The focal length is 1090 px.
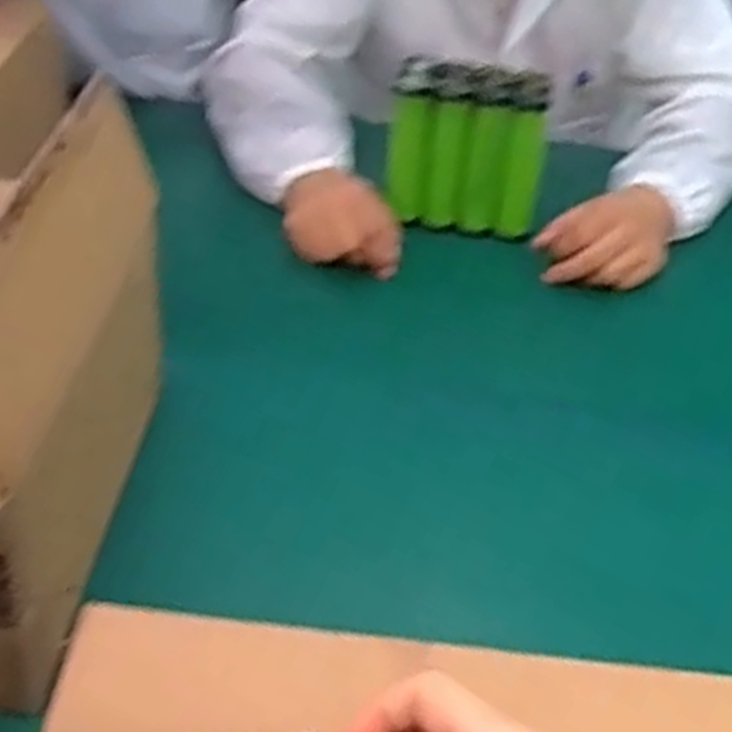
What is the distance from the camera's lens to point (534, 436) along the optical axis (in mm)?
799

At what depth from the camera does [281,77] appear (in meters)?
1.122

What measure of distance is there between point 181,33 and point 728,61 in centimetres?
58.9

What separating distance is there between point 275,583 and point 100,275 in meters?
0.246

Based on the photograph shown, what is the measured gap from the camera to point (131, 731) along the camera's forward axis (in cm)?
39.1

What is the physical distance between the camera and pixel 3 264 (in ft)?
1.684

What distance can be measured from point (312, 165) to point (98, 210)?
42.2 centimetres

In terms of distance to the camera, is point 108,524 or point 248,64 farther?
point 248,64

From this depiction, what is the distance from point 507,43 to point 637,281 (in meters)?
0.382

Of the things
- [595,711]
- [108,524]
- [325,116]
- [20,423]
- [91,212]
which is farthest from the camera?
[325,116]

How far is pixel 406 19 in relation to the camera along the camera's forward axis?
121.4cm

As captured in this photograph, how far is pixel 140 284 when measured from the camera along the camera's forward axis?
2.289 ft

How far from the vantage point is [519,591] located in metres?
0.744

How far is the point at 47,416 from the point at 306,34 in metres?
0.707

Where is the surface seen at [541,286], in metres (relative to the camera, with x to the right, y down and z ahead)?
(0.153, -0.069, 0.944)

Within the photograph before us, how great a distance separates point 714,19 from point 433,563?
2.307 ft

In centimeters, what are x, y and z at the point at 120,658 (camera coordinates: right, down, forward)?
(-9.1, 10.8, 40.6)

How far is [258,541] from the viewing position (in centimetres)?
72.3

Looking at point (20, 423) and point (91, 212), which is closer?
point (20, 423)

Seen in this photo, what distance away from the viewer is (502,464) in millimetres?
784

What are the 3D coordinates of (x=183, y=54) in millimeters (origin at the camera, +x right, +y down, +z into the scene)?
(-195, -331, 1148)

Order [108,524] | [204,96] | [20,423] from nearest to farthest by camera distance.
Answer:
[20,423], [108,524], [204,96]

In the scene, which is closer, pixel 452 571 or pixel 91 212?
pixel 91 212
